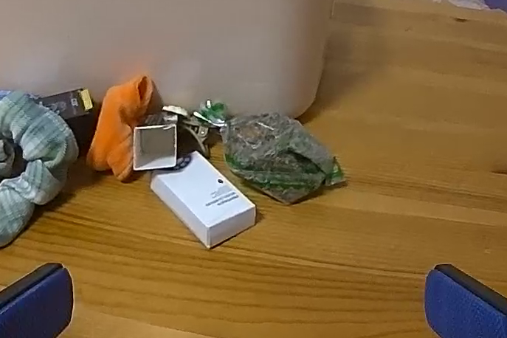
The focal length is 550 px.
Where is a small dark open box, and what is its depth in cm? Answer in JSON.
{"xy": [157, 146], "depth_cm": 30.8}
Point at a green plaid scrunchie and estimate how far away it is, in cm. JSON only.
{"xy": [6, 174], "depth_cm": 31.5}
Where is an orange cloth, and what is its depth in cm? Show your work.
Location: (120, 126)
Endpoints: (107, 173), (136, 75)
Size in the image = √((136 - 107)² + (173 - 75)²) = 102 px
Actual size ≈ 6.3 cm
Distance from the camera = focal length × actual size / size in the image = 550 × 6.3 / 102 = 34.0 cm
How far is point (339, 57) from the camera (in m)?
0.46
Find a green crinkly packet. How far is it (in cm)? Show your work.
Location: (279, 159)
Endpoints: (231, 117), (317, 193)
Size in the image = √((317 - 231)² + (193 - 117)²) = 115 px
Actual size ≈ 7.0 cm
Distance from the camera = focal length × actual size / size in the image = 550 × 7.0 / 115 = 33.5 cm
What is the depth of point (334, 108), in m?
0.40
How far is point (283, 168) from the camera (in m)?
0.31
